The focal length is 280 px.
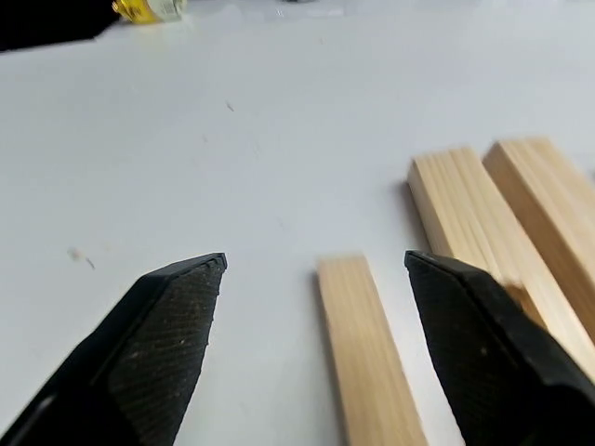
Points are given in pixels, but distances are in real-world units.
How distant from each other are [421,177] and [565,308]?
3.53 inches

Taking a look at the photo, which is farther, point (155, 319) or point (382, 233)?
point (382, 233)

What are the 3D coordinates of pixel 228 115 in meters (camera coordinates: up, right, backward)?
(0.110, -0.070, -0.247)

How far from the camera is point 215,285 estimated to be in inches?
3.74

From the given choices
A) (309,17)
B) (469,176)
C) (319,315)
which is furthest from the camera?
(309,17)

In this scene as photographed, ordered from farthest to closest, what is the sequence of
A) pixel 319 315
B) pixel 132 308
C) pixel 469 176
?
pixel 469 176 > pixel 319 315 > pixel 132 308

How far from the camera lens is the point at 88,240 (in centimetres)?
16.5

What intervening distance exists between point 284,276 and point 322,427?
2.58 inches

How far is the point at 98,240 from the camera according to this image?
0.16 meters

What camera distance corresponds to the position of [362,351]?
0.12 m

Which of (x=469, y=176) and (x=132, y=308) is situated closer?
(x=132, y=308)

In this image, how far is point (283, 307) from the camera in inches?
5.17

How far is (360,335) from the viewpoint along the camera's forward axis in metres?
0.12

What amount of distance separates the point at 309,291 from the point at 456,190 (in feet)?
0.32

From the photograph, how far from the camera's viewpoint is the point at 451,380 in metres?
0.07

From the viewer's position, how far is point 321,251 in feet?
0.49

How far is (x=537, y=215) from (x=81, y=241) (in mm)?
249

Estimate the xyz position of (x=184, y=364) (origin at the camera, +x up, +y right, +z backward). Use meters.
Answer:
(-0.032, -0.032, -0.072)

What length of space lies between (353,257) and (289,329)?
0.05m

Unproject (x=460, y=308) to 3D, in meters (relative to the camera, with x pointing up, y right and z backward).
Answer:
(-0.016, 0.036, -0.066)

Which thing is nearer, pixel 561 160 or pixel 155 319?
pixel 155 319

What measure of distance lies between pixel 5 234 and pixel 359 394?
0.22 metres

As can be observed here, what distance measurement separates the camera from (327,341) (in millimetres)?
122
